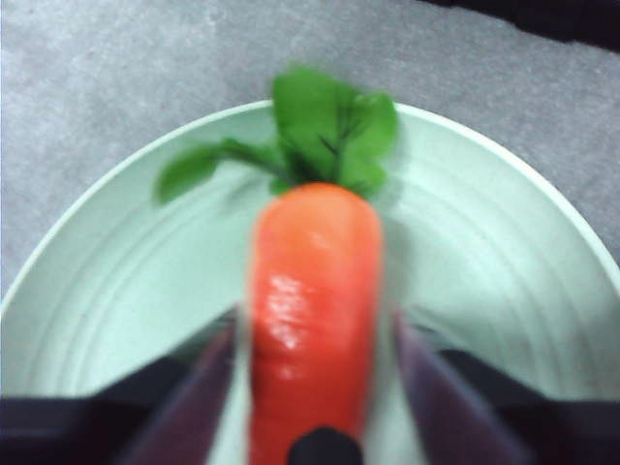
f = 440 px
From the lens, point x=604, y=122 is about 16.1 cm away.
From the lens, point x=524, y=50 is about 18.3 cm away.
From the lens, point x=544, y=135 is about 16.5 cm away.
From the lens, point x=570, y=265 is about 12.5 cm away.
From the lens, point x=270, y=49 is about 21.6 cm away.
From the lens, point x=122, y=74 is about 23.3 cm away.
